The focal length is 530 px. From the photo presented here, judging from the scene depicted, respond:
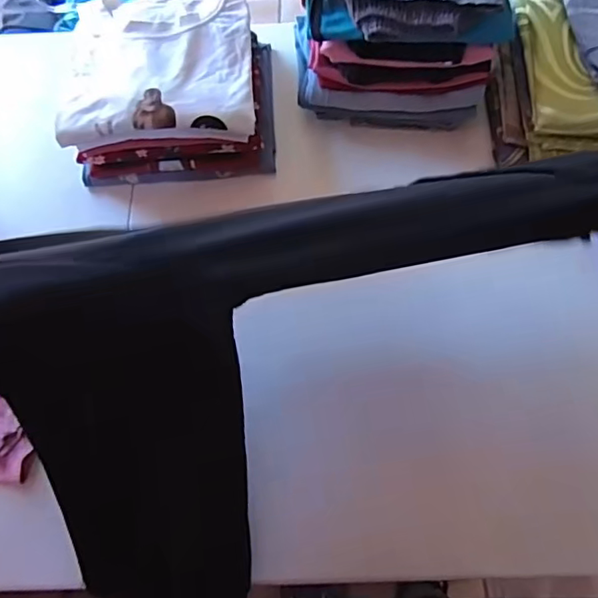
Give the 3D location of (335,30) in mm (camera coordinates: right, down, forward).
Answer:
(43, -309, 587)

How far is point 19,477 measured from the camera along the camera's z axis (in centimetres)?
59.4

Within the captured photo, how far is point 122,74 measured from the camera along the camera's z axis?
617 mm

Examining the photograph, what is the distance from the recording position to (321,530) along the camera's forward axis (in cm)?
85.4

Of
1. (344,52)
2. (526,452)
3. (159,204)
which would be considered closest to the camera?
(344,52)

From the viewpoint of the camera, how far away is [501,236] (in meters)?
0.474

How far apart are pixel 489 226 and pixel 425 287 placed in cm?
41.3

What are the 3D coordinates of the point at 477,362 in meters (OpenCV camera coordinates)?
(0.284, 0.099, 0.854)

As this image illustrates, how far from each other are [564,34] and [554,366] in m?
0.458

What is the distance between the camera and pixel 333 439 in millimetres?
878

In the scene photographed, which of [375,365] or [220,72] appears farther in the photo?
[375,365]

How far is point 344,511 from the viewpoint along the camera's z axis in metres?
0.864

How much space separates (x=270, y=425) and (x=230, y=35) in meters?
0.576

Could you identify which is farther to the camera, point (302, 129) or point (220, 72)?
point (302, 129)

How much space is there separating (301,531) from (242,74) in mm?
669

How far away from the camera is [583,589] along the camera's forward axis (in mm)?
1172

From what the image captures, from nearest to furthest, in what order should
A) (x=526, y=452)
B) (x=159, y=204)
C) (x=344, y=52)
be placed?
(x=344, y=52) < (x=159, y=204) < (x=526, y=452)

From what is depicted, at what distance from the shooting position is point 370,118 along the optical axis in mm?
719

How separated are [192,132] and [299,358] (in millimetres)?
420

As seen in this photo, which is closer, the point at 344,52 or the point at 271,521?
the point at 344,52

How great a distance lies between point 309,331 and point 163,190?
1.099 ft

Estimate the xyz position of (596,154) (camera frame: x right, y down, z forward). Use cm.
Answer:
(22.6, -11.0, 39.3)

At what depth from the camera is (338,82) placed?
0.651 metres
